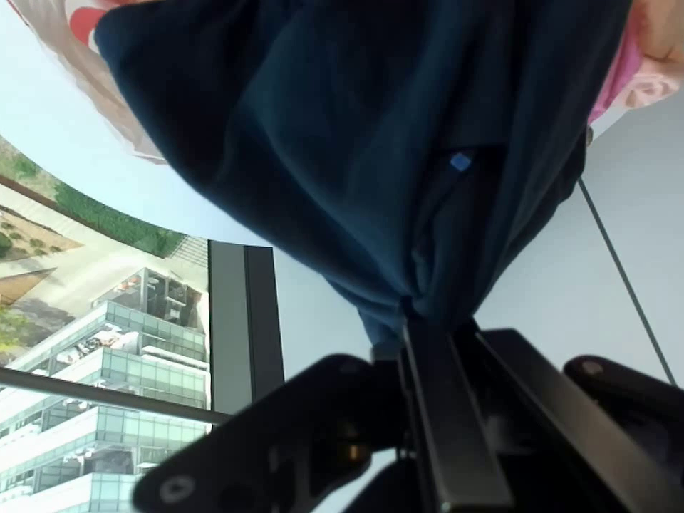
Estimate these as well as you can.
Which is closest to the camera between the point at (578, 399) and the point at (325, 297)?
point at (578, 399)
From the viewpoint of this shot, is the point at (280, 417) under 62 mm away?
No.
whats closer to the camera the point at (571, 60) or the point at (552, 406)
point at (552, 406)
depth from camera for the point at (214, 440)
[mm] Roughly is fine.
92
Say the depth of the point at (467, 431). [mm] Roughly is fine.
90
